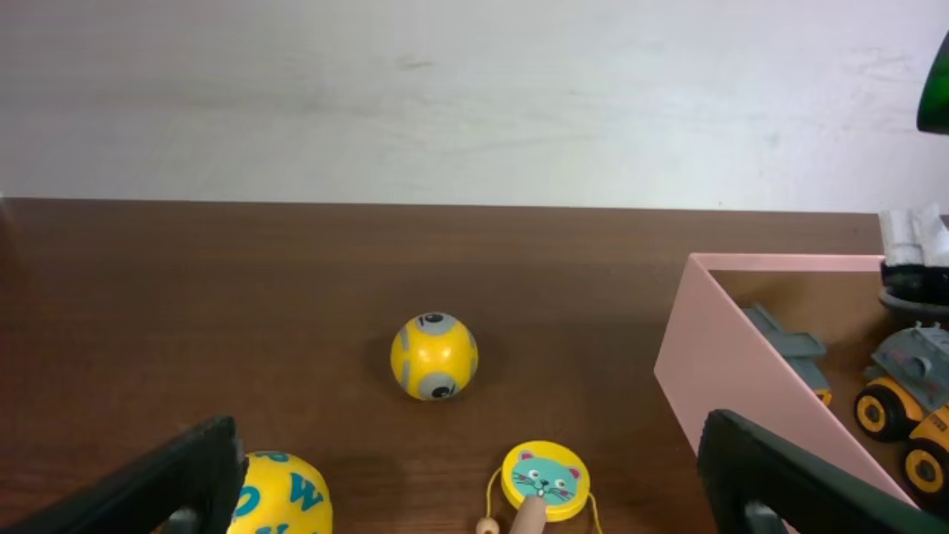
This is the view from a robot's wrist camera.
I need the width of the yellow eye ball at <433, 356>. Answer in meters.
0.058
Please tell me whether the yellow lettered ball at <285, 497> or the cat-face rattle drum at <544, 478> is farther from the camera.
cat-face rattle drum
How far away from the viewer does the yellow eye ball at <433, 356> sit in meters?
0.305
